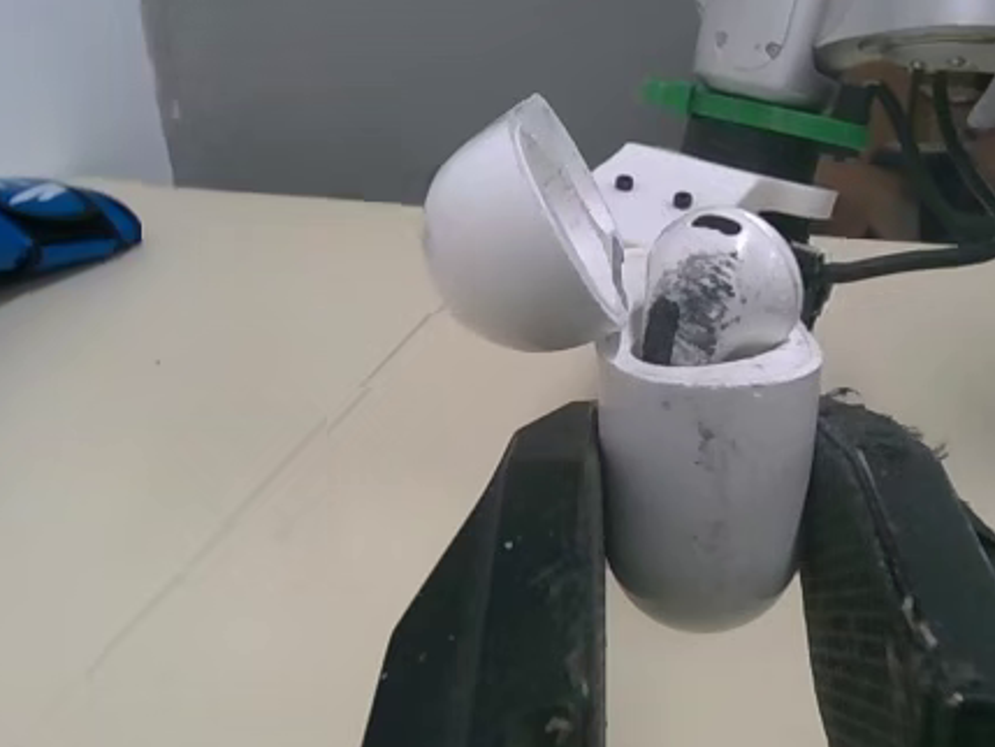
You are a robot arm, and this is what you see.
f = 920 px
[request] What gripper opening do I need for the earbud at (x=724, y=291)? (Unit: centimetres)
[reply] 1.4
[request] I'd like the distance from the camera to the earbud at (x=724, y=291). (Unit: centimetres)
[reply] 7.9
